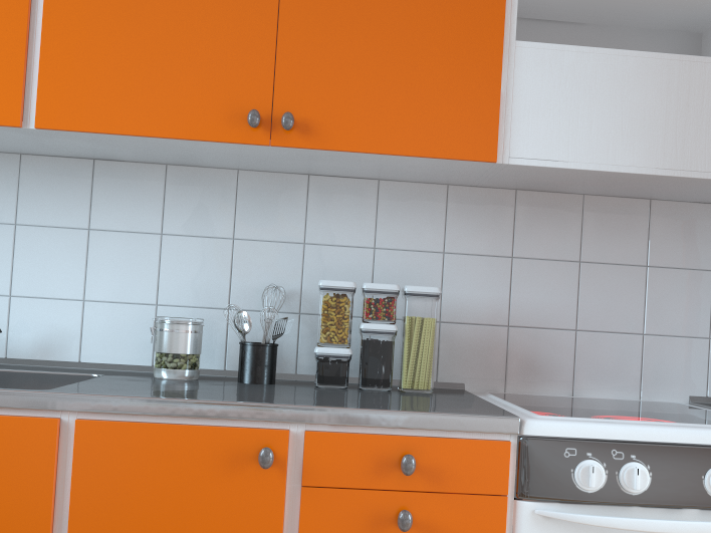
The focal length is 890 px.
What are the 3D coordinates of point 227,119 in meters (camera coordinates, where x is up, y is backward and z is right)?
(0.33, -2.02, -0.29)

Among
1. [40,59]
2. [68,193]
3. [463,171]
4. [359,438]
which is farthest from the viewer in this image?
[68,193]

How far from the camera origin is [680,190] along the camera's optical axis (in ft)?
7.38

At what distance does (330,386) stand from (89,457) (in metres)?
0.65

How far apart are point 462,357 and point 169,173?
3.01 ft

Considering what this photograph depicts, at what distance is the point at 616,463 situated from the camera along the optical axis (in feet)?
5.54

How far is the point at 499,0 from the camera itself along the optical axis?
2065 mm

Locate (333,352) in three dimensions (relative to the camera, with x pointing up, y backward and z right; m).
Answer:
(-0.21, -2.15, -0.05)

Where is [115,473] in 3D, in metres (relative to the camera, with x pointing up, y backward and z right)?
(-0.39, -1.66, -0.45)

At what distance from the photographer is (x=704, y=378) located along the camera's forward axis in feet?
7.85

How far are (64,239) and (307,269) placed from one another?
0.63 metres

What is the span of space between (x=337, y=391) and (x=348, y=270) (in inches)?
17.0

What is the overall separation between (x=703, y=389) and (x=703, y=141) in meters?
0.72

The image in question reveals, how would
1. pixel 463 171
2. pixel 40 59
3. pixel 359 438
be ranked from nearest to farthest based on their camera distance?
pixel 359 438 → pixel 40 59 → pixel 463 171

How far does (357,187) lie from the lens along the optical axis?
2.39m

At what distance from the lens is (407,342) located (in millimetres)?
2160

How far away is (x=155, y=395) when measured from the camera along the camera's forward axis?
5.60 ft

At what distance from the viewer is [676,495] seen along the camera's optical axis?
1685 mm

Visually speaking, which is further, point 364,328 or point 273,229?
point 273,229

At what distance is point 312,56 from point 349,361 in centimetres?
72

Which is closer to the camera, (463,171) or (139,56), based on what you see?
(139,56)

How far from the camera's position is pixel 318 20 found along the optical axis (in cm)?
204
